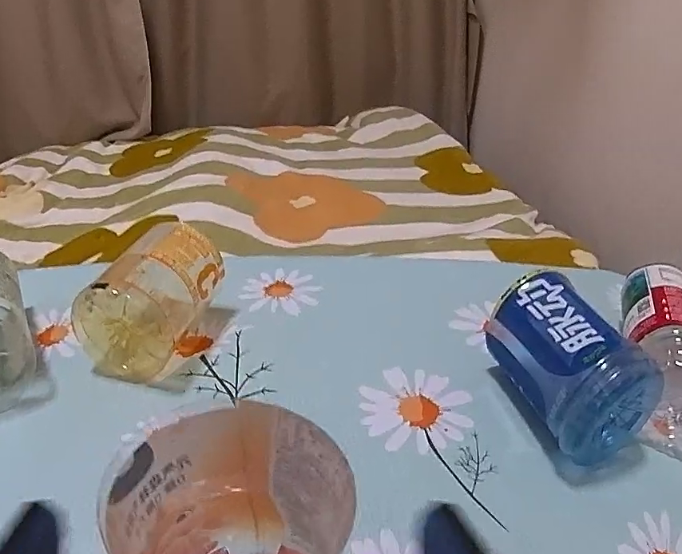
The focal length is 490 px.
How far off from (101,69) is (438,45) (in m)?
1.020

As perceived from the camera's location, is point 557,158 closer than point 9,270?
No

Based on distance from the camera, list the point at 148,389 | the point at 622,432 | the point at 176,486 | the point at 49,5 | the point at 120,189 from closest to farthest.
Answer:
the point at 176,486, the point at 622,432, the point at 148,389, the point at 120,189, the point at 49,5

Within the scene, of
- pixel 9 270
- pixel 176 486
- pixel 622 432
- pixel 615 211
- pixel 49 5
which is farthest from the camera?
pixel 49 5

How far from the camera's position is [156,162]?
3.659 feet

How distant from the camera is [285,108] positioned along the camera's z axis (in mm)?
1502

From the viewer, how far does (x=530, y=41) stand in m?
1.085

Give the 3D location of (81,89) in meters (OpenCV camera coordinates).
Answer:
(-0.735, -0.609, 1.268)

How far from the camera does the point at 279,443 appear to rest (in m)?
0.125

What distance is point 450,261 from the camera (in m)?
0.387

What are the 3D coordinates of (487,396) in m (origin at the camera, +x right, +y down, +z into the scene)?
(0.083, 0.062, 0.259)

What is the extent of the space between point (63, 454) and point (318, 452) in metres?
0.158

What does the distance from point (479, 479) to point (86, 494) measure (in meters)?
0.183

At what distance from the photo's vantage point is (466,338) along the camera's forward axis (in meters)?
0.302

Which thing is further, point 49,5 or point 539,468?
point 49,5

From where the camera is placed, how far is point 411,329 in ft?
1.000

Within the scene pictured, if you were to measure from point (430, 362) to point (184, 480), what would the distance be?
0.597ft

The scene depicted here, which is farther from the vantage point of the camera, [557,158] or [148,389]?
[557,158]

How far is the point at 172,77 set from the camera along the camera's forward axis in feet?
4.469

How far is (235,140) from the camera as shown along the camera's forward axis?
114.2cm

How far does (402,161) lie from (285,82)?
55.6 centimetres

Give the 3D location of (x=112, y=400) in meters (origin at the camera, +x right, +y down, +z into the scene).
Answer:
(-0.120, 0.063, 0.233)

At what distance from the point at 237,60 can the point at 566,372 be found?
4.731 ft
